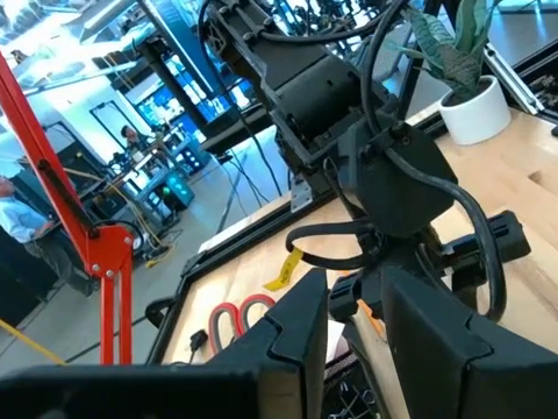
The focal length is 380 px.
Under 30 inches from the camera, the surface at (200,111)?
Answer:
No
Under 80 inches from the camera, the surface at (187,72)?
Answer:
Yes
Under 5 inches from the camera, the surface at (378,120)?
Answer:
No
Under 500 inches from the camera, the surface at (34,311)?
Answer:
Yes
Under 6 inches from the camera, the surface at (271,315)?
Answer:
Yes
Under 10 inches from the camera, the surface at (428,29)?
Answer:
No
